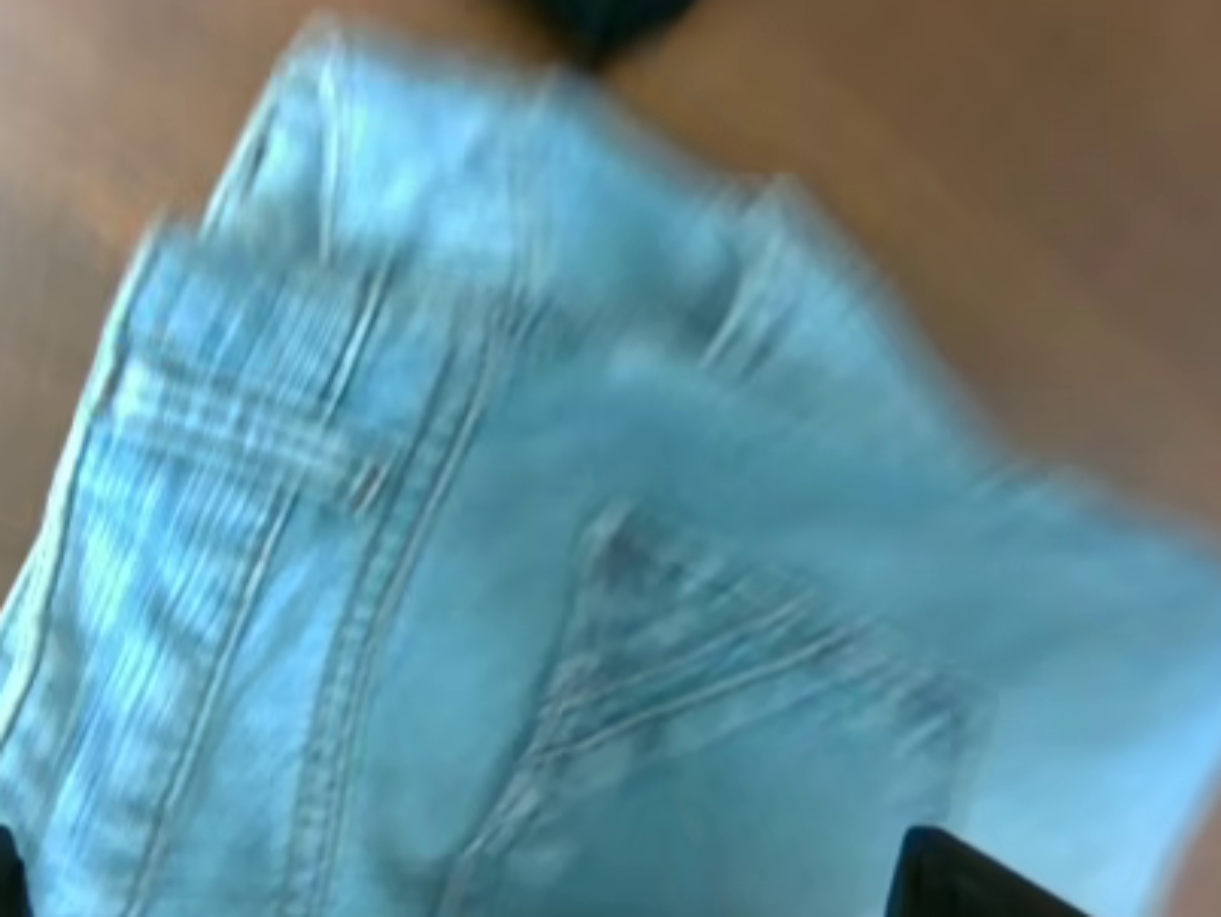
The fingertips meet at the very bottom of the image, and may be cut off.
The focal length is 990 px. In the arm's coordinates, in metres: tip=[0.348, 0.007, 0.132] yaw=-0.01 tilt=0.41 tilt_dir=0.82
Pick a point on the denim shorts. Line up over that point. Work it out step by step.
Denim shorts: at (520, 636)
Spot straight below the gripper: (286, 578)
Gap right in the picture: about 0.059 m
Gap up in the picture: about -0.017 m
Picture right, in the arm's axes = (cos(yaw), sin(yaw)) = (cos(-0.01), sin(-0.01)) = (1.000, -0.010)
Picture up, in the arm's axes = (-sin(yaw), cos(yaw)) = (0.010, 1.000)
Move = gap right * picture right + gap up * picture up = 0.059 * (1.000, -0.010) + (-0.017) * (0.010, 1.000) = (0.059, -0.018) m
New position = tip + move = (0.348, 0.007) + (0.059, -0.018) = (0.407, -0.011) m
Distance to move = sqrt(0.059^2 + (-0.018)^2) = 0.062 m
Lined up to begin with (within 0.02 m)? 0.062 >= 0.02, so no
